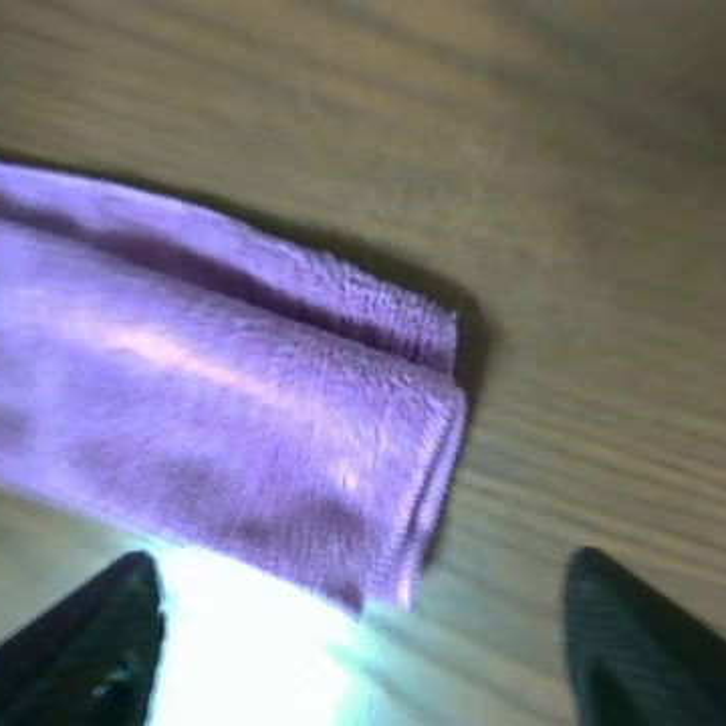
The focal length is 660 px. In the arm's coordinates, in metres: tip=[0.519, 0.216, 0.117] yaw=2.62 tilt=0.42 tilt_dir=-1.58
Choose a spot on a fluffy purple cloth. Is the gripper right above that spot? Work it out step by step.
Fluffy purple cloth: at (91, 345)
Where the gripper would land: (433, 452)
Offset right in the image ≈ -0.113 m
Offset up in the image ≈ 0.032 m
Image right, in the arm's axes = (cos(yaw), sin(yaw)) = (cos(2.62), sin(2.62)) = (-0.867, 0.498)
Image up, in the arm's axes = (-sin(yaw), cos(yaw)) = (-0.498, -0.867)
Move = offset right × image right + offset up × image up = -0.113 × (-0.867, 0.498) + 0.032 × (-0.498, -0.867) = (0.082, -0.084) m
Target = tip + move = (0.519, 0.216) + (0.082, -0.084) = (0.601, 0.132) m
Distance to move = √(0.082² + (-0.084)²) = 0.117 m
Lined up (within 0.02 m)? 0.117 ≥ 0.02, so no
